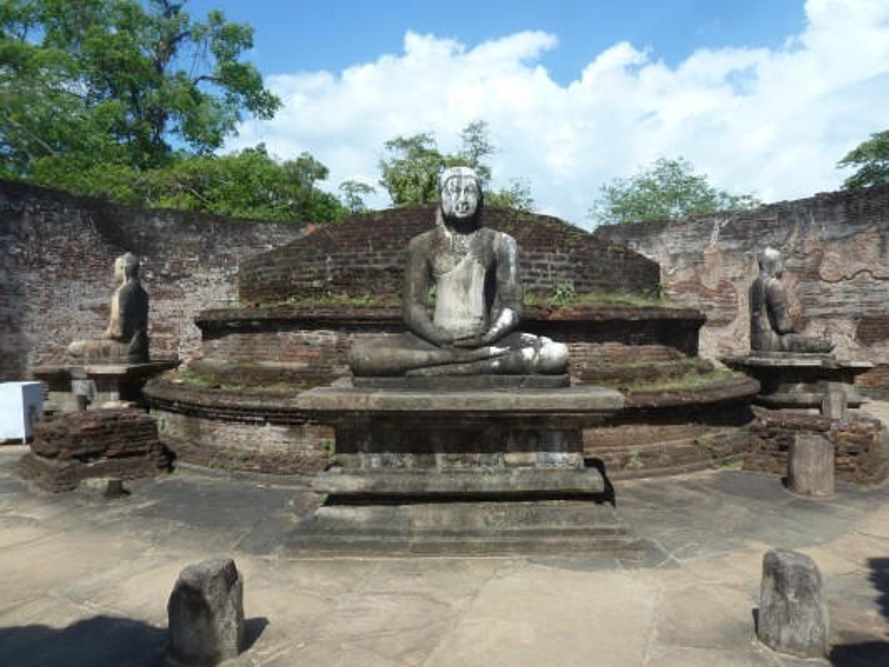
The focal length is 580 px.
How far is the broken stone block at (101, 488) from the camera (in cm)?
472.3
